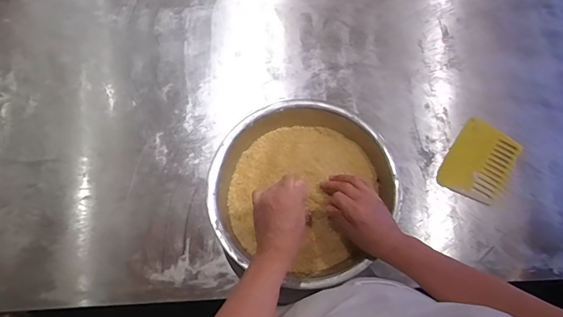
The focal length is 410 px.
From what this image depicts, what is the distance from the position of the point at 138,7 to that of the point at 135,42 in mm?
102

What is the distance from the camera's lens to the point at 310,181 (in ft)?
2.38

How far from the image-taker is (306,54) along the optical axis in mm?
934

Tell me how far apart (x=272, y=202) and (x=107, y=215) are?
40.7cm

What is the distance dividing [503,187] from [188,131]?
645mm

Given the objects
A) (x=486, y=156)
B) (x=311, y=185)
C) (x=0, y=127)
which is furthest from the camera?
(x=0, y=127)

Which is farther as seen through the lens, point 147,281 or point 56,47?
point 56,47

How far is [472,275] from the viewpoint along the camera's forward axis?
1.805 ft

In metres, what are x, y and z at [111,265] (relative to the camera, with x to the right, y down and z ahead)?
(-0.326, 0.204, 0.781)

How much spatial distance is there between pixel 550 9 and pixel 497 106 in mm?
282

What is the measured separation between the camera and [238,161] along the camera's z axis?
791mm

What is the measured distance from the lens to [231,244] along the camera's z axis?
68.5 cm

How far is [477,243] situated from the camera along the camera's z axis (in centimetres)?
76.1

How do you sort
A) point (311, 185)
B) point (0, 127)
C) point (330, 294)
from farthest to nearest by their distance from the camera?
1. point (0, 127)
2. point (311, 185)
3. point (330, 294)

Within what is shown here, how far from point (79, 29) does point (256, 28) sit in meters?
0.42

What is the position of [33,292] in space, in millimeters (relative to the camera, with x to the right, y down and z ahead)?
(-476, 257, 783)

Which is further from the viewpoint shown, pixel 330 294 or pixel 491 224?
pixel 491 224

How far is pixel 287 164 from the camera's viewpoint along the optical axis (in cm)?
76.2

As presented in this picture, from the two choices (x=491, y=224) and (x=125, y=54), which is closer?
(x=491, y=224)

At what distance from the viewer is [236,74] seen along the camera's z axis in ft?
3.02

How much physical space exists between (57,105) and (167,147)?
0.922ft

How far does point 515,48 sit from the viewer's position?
899 mm

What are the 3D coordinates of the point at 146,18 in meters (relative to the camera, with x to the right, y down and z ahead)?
(-0.324, -0.334, 0.979)
